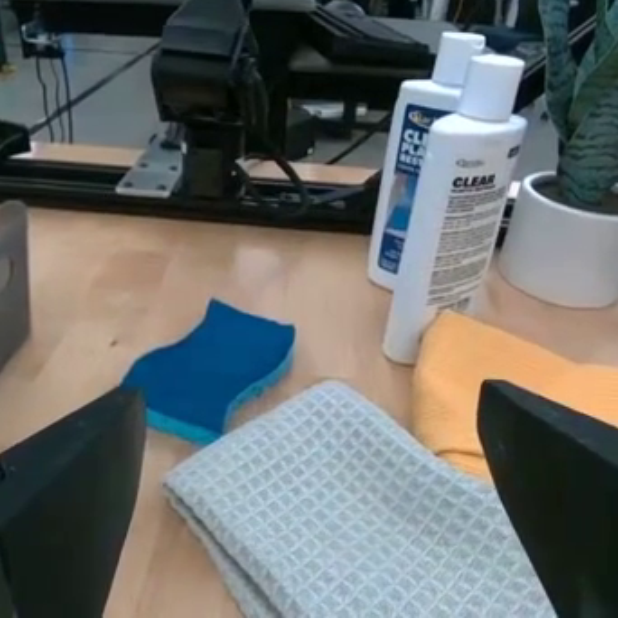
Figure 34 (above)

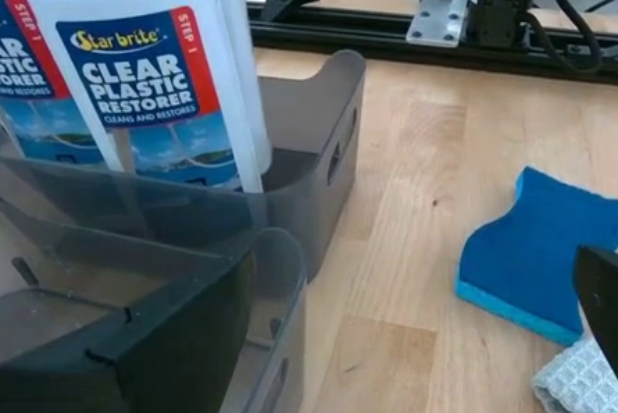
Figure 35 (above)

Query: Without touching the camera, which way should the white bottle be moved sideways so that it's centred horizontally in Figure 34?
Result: Left
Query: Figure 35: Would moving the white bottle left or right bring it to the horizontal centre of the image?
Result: Right
